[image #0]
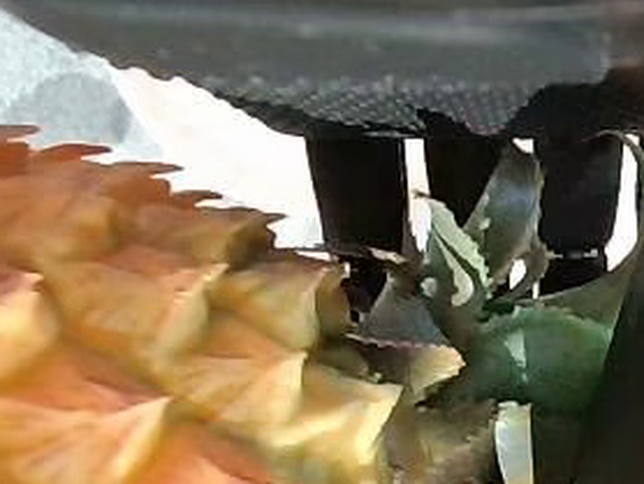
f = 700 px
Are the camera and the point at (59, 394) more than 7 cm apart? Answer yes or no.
yes
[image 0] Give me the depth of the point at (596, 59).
6.0 cm
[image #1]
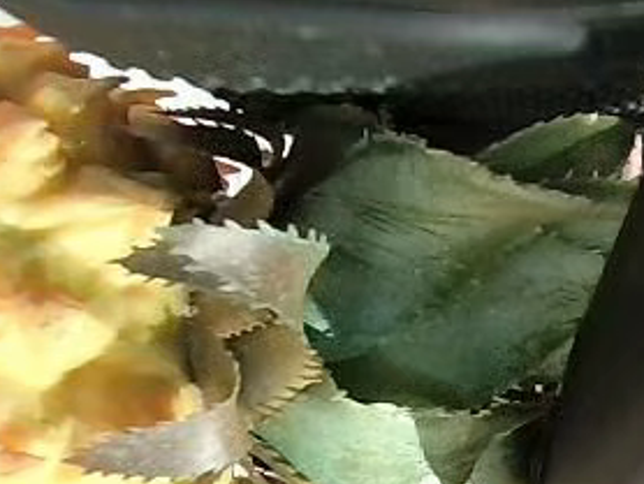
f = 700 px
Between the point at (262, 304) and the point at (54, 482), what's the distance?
3.2 cm
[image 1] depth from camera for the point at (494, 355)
7.8 cm
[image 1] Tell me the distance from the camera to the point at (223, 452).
8.6 cm
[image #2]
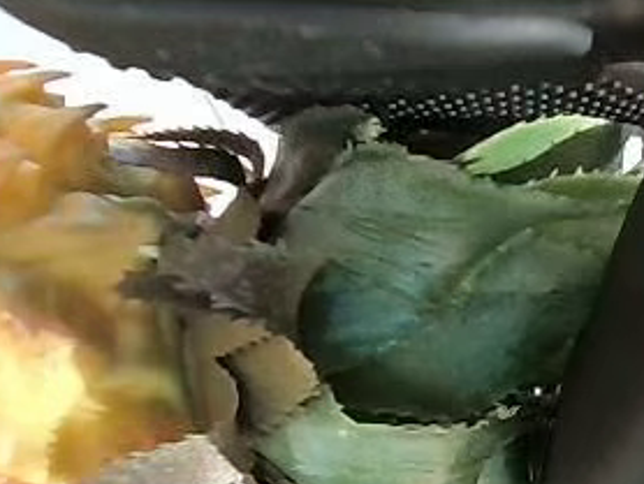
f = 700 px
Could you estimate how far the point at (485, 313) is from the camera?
7.4 cm
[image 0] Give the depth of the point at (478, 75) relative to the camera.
6.6 cm
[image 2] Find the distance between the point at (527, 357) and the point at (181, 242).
4.2 cm
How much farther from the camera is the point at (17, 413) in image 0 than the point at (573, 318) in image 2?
2.3 cm
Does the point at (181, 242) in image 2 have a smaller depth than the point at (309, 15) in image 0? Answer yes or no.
no
